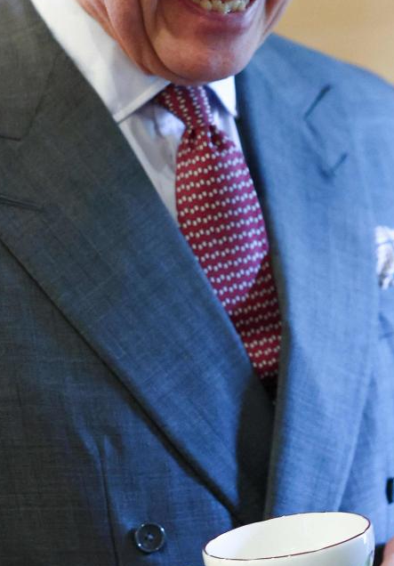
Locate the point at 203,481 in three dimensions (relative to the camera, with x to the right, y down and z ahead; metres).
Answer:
(0.01, 0.17, 1.27)

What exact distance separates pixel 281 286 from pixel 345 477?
0.62 ft

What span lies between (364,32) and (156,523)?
330cm

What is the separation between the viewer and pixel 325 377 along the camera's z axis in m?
1.33

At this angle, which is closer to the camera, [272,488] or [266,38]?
[272,488]

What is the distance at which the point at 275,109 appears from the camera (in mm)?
1486

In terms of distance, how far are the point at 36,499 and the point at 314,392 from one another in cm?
27

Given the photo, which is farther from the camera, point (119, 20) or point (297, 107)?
point (297, 107)

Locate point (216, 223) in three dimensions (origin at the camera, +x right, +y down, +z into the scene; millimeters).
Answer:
(19, -57, 1366)

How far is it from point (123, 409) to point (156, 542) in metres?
0.12

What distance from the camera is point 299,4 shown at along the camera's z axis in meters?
4.30

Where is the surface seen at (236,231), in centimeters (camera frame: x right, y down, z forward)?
(4, -5, 138)

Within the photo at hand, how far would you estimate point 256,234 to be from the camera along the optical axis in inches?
54.8

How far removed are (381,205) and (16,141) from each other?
42 cm

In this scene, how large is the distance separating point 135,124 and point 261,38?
0.48 ft

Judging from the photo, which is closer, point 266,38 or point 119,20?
point 119,20

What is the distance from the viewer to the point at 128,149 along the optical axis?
132cm

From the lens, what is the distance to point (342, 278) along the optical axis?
55.3 inches

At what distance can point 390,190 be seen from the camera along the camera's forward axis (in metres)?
1.54

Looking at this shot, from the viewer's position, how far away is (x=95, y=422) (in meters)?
1.25

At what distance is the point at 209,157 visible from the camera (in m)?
1.37
